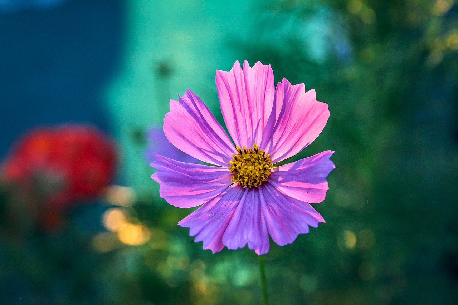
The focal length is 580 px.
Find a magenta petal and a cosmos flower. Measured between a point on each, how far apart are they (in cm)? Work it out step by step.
Magenta petal: pixel (246, 101), depth ≈ 21.5 cm
Cosmos flower: pixel (247, 162), depth ≈ 22.1 cm
Offset across the image ≈ 2.3 cm
Depth offset = 22.1 - 21.5 = 0.6 cm
Total distance = √(offset across the image² + depth offset²) = √(2.3² + 0.6²) = 2.4 cm
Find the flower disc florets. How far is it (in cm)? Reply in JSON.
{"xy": [250, 166], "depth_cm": 22.4}
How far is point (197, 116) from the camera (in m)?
0.220
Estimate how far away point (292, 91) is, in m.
0.201
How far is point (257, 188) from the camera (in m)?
0.226
